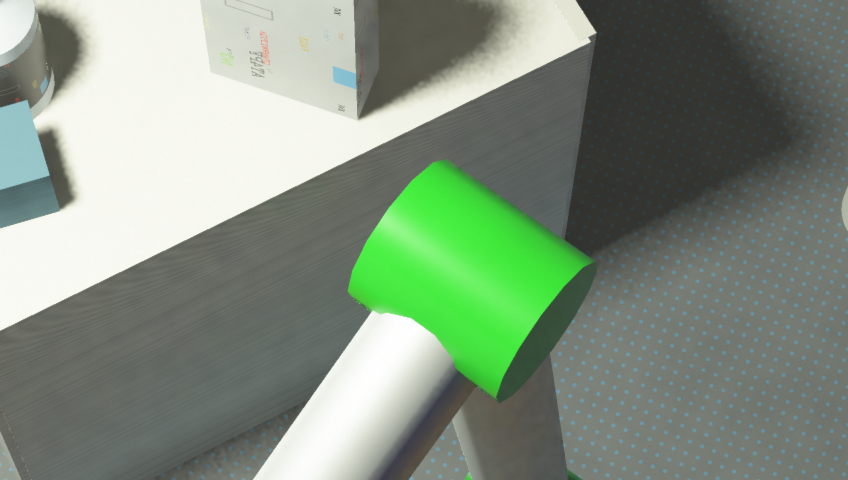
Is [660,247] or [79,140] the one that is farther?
[660,247]

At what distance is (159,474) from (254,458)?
2.72 inches

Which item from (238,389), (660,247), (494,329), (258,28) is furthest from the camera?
(660,247)

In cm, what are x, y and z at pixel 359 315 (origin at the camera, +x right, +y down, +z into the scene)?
(-4.5, 5.2, 176.6)

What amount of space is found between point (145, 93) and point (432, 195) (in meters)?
0.481

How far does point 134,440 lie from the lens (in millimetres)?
1751

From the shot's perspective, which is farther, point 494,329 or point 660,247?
point 660,247

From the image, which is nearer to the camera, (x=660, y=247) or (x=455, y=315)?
(x=455, y=315)

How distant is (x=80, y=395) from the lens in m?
1.631

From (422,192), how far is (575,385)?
30.92 inches

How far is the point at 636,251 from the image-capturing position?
1.911 m

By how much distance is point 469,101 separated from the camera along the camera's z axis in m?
1.545

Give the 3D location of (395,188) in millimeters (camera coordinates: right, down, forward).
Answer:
(-18, -32, 1603)

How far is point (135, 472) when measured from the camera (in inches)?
71.15

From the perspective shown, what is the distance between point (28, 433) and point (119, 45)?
0.875 ft

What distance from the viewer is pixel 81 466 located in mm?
1742

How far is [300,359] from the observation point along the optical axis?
5.844ft

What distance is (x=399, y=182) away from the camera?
159.8 cm

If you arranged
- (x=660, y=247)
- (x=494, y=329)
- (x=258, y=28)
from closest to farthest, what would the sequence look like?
(x=494, y=329)
(x=258, y=28)
(x=660, y=247)

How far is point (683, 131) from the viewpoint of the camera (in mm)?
1951

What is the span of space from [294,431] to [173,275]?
42.4 cm

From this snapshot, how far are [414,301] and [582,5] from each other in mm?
928

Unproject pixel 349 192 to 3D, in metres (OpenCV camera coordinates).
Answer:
(-0.046, -0.029, 1.571)
